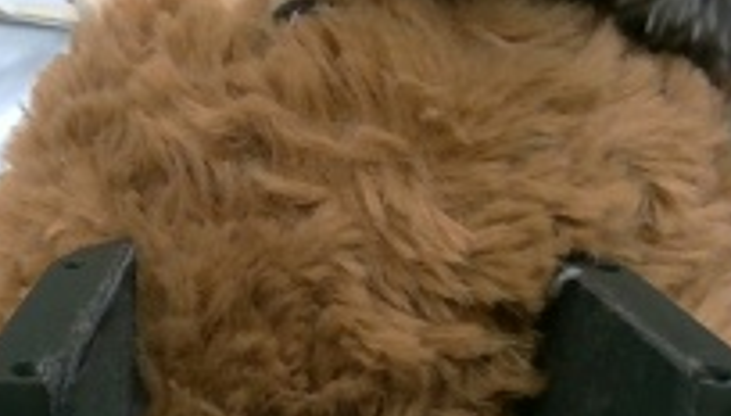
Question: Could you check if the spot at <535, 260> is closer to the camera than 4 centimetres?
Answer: no

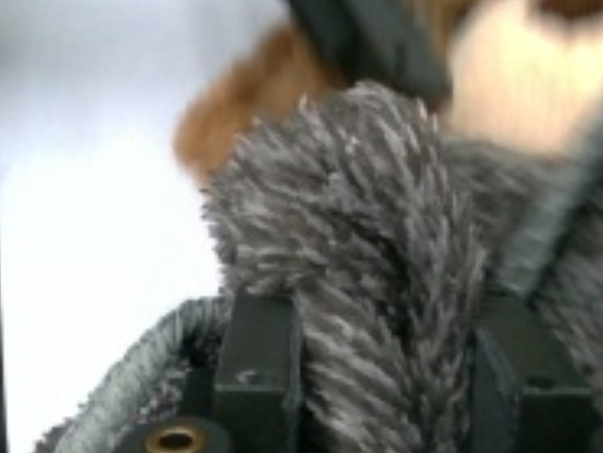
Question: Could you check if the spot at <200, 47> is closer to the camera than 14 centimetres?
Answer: no

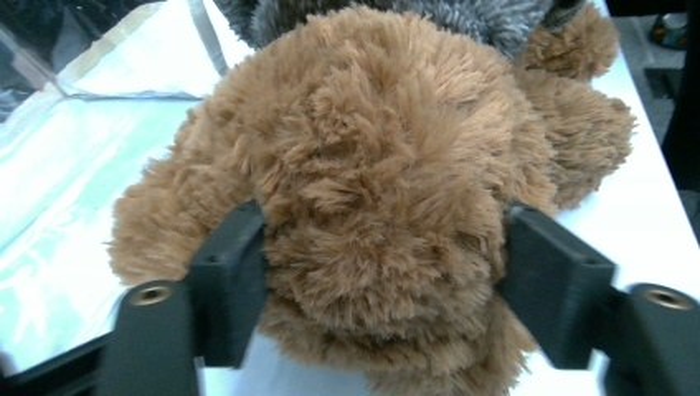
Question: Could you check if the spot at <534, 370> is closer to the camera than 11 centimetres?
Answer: no

